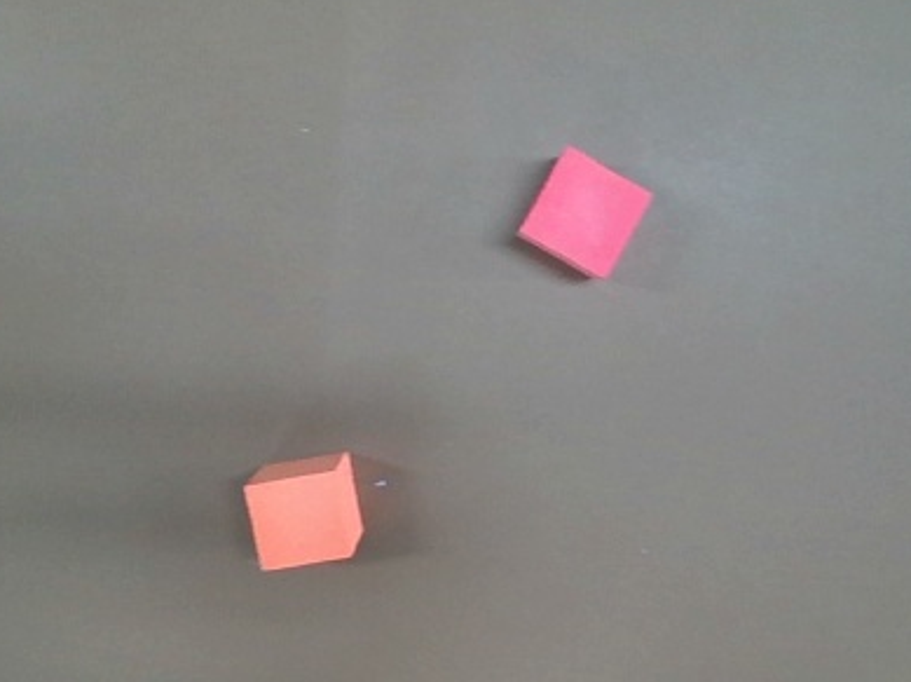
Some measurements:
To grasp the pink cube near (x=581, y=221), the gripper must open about 6.1 cm.
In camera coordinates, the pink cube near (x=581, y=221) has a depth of 56.2 cm.
